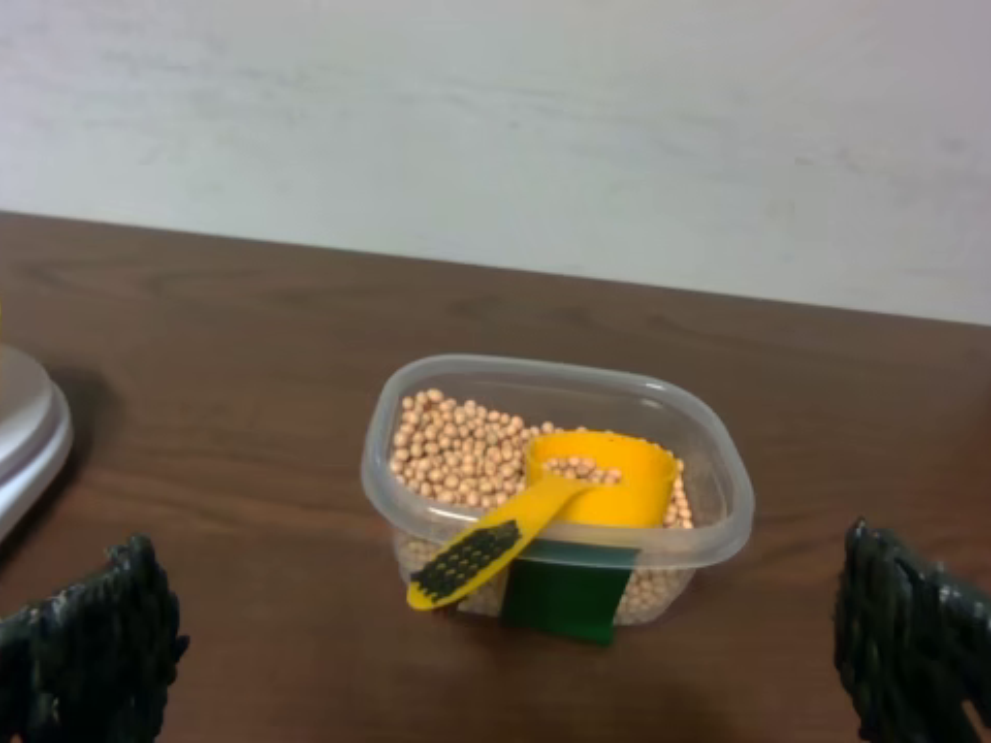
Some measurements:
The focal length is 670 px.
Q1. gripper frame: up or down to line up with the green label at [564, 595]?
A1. down

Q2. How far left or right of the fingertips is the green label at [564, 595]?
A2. 1.1 in to the right

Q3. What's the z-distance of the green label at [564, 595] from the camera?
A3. 10.6 in

